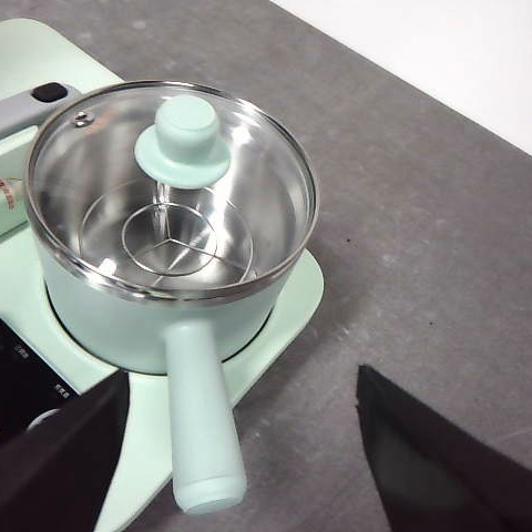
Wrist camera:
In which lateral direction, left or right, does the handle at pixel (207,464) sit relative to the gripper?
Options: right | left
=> left
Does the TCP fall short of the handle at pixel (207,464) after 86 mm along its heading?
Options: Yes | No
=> No
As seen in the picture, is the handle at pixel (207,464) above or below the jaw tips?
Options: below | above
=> below
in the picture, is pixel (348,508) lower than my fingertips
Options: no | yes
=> yes
